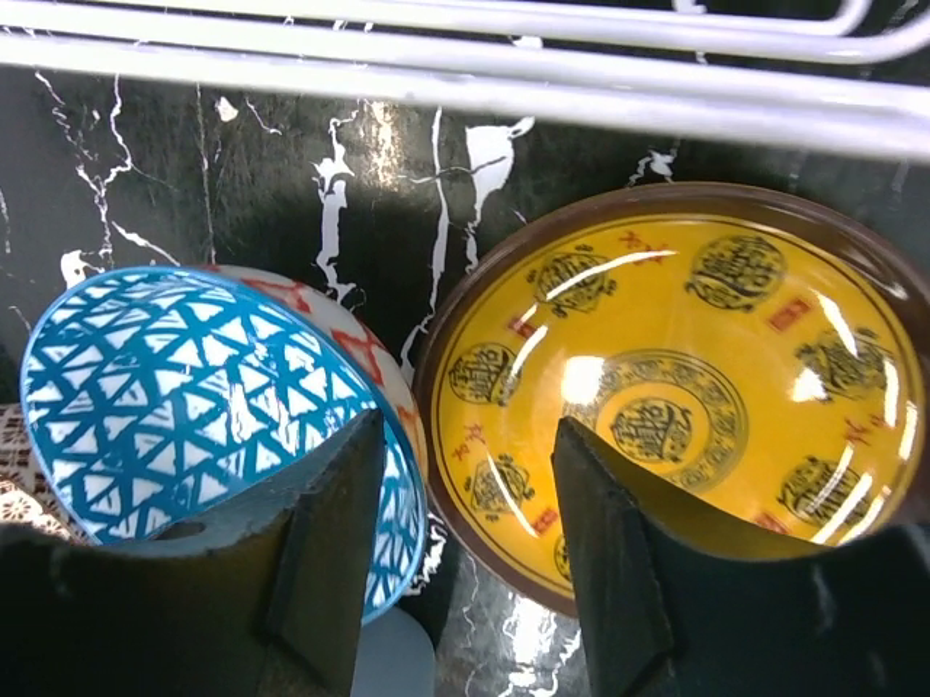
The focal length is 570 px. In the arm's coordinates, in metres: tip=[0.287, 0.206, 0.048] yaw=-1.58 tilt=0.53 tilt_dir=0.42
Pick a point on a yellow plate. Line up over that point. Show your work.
Yellow plate: pixel (683, 378)
Where the gripper would land: (487, 382)
Gap right in the image: about 0.057 m
Gap up in the image: about 0.004 m
Image right, in the arm's axes = (cos(yaw), sin(yaw)) = (cos(-1.58), sin(-1.58)) = (-0.009, -1.000)
Image up, in the arm's axes = (-sin(yaw), cos(yaw)) = (1.000, -0.009)
Move = gap right * image right + gap up * image up = 0.057 * (-0.009, -1.000) + 0.004 * (1.000, -0.009) = (0.003, -0.057) m
Target = tip + move = (0.287, 0.206) + (0.003, -0.057) = (0.290, 0.149) m
Length of the move = sqrt(0.003^2 + (-0.057)^2) = 0.057 m
Already lined up (within 0.02 m)? 0.057 >= 0.02, so no
